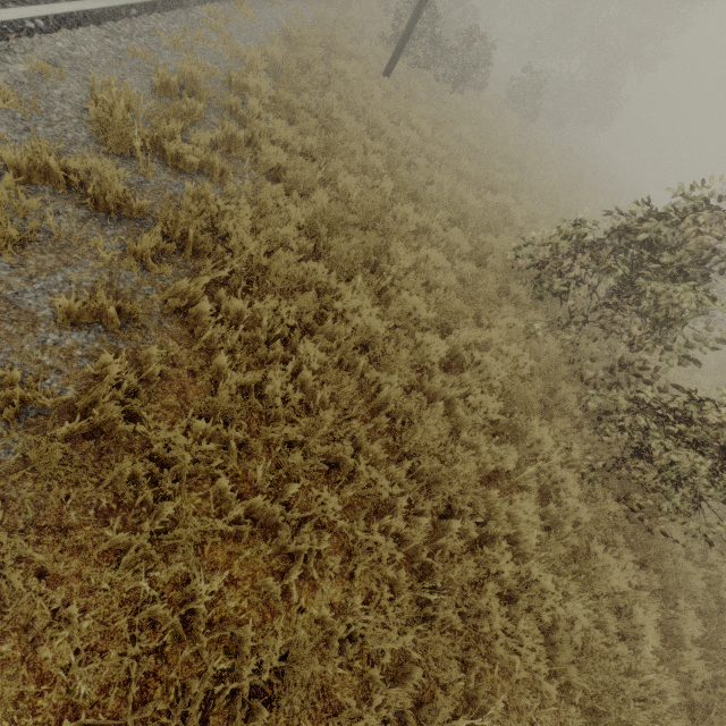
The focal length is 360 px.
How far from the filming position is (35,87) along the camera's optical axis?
4641 millimetres

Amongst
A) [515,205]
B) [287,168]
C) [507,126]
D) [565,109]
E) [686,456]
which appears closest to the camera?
[686,456]

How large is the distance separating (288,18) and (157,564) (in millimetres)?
14752

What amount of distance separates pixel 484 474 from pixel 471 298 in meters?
3.39

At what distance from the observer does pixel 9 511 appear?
242cm

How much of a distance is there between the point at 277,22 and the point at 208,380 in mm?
13260

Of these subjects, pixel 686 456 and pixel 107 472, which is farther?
pixel 686 456

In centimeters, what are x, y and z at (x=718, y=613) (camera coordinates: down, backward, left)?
(362, -525, -514)

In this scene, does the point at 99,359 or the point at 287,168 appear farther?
the point at 287,168

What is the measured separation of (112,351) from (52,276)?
0.92m

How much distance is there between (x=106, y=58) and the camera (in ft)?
18.9

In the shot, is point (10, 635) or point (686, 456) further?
point (686, 456)

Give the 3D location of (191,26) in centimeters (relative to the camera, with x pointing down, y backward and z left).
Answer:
(-742, -801, 379)

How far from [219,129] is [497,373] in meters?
5.86

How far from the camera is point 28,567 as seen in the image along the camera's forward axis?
2352 mm

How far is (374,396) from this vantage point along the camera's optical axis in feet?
15.4

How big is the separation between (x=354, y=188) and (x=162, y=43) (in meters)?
4.64

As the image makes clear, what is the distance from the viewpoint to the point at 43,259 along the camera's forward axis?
11.2ft

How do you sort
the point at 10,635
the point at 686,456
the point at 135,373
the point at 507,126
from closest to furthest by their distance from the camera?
the point at 10,635 → the point at 135,373 → the point at 686,456 → the point at 507,126

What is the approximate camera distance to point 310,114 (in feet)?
26.3

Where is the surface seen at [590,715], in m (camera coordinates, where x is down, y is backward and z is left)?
(3.53, -3.63, -2.28)

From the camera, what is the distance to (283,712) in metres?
2.57

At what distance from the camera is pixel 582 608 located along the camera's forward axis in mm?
4035
